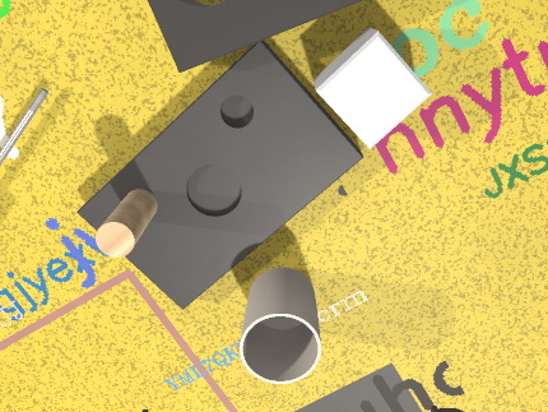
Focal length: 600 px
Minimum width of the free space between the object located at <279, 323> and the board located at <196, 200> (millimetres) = 14 mm
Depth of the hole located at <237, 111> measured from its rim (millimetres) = 5 mm
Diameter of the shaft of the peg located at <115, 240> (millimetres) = 14 mm
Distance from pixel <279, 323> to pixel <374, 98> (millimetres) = 116 mm
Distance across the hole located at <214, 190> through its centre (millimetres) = 23 mm
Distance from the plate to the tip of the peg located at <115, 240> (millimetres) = 38 mm
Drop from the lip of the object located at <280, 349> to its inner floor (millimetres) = 39 mm
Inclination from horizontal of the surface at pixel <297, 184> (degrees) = 0 deg
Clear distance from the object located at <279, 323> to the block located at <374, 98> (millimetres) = 69 mm
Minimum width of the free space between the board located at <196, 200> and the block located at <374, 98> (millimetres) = 4 mm
